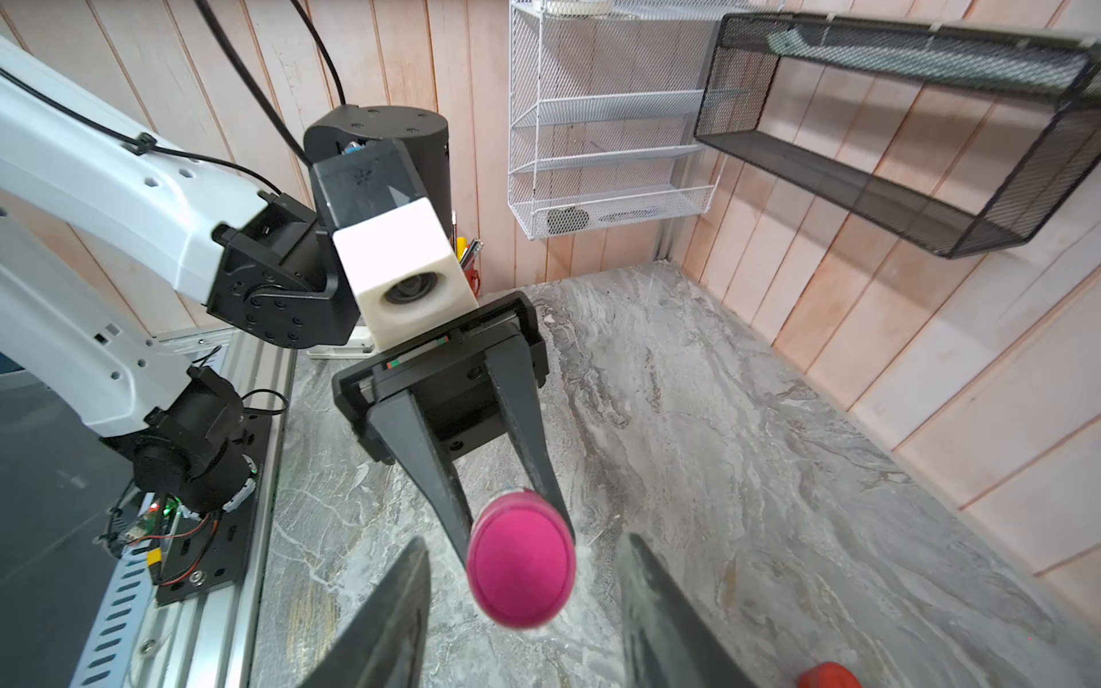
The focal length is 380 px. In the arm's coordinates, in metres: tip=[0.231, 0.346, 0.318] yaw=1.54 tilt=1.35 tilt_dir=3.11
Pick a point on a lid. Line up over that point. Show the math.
Lid: pixel (520, 571)
Going straight down, the gripper lands at: (529, 591)
Error right in the picture ~ -0.002 m
Error up in the picture ~ 0.005 m
Picture right, in the arm's axes = (cos(yaw), sin(yaw)) = (cos(1.54), sin(1.54)) = (0.031, 1.000)
Picture up, in the arm's axes = (-sin(yaw), cos(yaw)) = (-1.000, 0.031)
Move = error right * picture right + error up * picture up = -0.002 * (0.031, 1.000) + 0.005 * (-1.000, 0.031) = (-0.005, -0.002) m
Goal = tip + move = (0.231, 0.346) + (-0.005, -0.002) = (0.226, 0.344) m
Length of the move = sqrt((-0.005)**2 + (-0.002)**2) = 0.005 m
Lined up before the move (within 0.02 m)? 0.005 < 0.02, so yes
